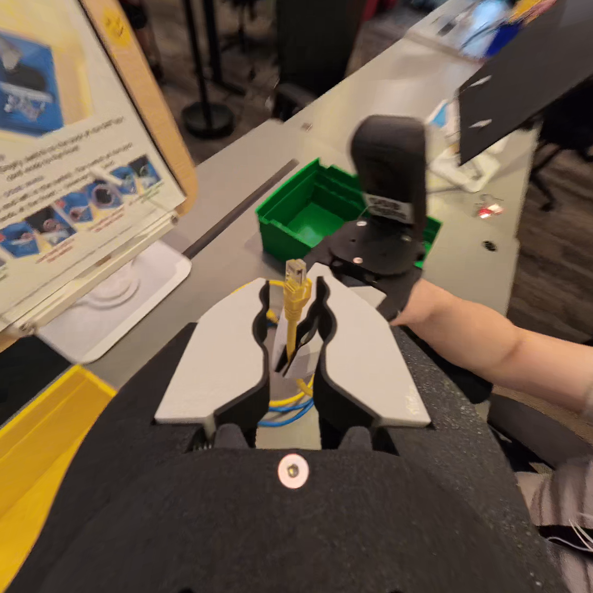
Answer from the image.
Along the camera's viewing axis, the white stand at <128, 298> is 41.4 cm out.
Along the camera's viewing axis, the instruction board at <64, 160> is 24.1 cm out.
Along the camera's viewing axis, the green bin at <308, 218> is 56.1 cm out.
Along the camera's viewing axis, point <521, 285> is 151.7 cm out.
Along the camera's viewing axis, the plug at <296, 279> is 13.5 cm out.
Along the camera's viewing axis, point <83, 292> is 27.1 cm out.
